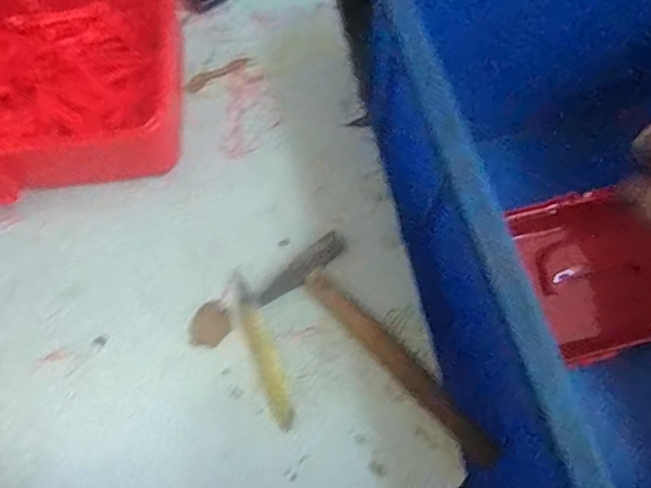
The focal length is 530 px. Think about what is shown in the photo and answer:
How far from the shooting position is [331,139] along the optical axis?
20.72 inches

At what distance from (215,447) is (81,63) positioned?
0.38 m

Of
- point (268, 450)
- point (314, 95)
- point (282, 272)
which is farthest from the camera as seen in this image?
point (314, 95)

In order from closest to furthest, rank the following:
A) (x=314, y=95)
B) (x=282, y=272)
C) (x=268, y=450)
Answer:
1. (x=268, y=450)
2. (x=282, y=272)
3. (x=314, y=95)

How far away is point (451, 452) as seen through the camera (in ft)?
1.35

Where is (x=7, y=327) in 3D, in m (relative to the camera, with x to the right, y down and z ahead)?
(-0.282, 0.074, 0.467)

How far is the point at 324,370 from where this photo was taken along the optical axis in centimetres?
44.6

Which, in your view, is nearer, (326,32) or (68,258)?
(68,258)

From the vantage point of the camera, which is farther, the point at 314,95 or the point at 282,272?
the point at 314,95

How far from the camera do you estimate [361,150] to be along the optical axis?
1.703 feet

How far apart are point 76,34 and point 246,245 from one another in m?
0.26

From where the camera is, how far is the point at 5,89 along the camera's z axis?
504mm

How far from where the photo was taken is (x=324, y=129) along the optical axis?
52.9 centimetres

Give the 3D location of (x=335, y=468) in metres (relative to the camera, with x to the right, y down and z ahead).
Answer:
(0.007, 0.179, 0.418)

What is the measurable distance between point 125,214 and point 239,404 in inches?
8.12

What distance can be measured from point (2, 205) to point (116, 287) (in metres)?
0.14

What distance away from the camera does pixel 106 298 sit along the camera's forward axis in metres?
0.47

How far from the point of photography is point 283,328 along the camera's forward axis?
0.45 metres

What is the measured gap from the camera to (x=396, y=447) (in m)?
0.42

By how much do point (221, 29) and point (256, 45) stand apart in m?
0.04

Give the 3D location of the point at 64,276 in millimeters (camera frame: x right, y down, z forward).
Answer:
(-237, 29, 478)

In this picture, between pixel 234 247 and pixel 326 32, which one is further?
pixel 326 32

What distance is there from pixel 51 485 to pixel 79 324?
0.427ft
